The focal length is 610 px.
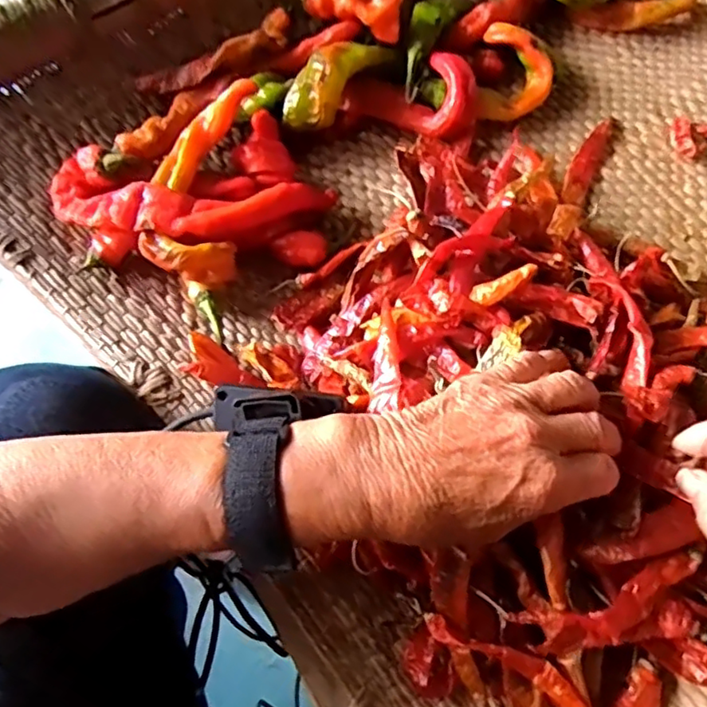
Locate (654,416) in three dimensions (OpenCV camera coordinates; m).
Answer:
(0.157, 0.033, 0.303)

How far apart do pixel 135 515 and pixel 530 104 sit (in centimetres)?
39.0

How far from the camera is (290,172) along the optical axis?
17.58 inches

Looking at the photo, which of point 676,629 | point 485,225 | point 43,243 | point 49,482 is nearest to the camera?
point 49,482

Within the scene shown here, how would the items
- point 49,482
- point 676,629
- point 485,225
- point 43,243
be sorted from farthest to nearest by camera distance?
point 43,243 → point 485,225 → point 676,629 → point 49,482

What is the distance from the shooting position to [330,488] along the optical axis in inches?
9.85

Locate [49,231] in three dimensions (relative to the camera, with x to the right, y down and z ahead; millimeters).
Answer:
(-198, -79, 418)

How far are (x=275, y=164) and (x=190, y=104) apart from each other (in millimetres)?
68

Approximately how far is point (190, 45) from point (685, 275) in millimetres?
382

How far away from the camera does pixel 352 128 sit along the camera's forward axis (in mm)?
469

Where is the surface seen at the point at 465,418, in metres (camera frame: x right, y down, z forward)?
(0.051, 0.029, 0.268)

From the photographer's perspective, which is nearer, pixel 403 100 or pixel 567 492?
pixel 567 492

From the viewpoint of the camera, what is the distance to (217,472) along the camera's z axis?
25.7 centimetres

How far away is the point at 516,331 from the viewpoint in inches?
12.98

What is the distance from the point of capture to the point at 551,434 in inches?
10.38

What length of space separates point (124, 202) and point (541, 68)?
311 mm

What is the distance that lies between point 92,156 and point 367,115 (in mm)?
192

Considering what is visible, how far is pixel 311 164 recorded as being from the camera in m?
0.461

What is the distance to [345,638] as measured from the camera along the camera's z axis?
1.071ft

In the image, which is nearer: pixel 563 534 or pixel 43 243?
pixel 563 534

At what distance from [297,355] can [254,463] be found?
0.508 ft

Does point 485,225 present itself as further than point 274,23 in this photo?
No

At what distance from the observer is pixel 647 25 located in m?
0.494
